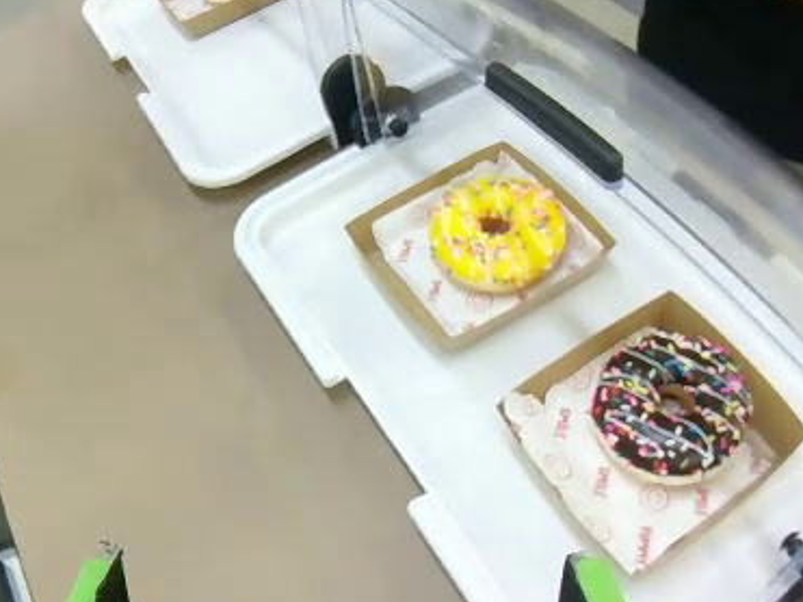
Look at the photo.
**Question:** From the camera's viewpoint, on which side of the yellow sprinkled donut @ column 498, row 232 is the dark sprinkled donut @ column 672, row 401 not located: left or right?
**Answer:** Left.

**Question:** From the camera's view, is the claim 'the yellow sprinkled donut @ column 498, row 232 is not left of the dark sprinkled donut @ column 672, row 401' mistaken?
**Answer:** Yes.

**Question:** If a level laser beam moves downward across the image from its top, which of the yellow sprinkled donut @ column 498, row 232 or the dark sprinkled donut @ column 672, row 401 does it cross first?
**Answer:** The yellow sprinkled donut.

